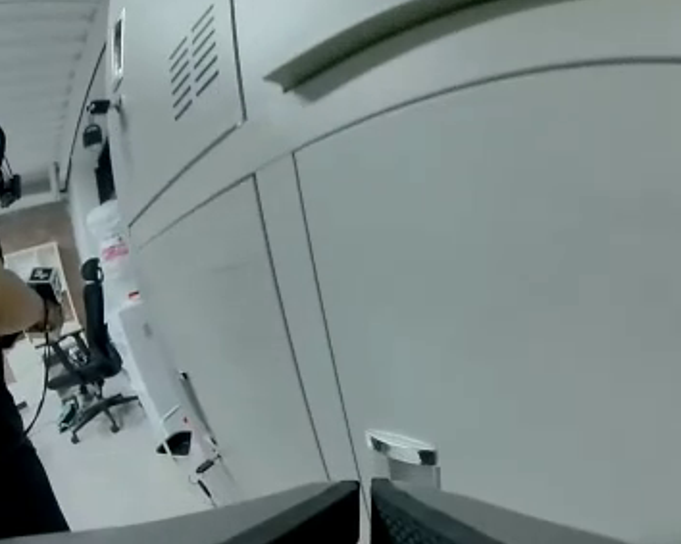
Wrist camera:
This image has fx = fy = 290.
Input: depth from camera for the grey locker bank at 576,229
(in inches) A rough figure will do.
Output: The grey locker bank at 576,229 sits about 3 inches away.
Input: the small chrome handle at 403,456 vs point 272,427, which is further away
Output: Point 272,427 is the more distant one.
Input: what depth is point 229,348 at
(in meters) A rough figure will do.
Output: Roughly 0.21 meters.
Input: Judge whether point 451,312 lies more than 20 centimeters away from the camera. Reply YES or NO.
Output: NO
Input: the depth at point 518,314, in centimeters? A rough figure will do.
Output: Roughly 8 centimeters.
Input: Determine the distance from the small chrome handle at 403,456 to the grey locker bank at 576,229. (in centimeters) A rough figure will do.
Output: They're about 12 centimeters apart.
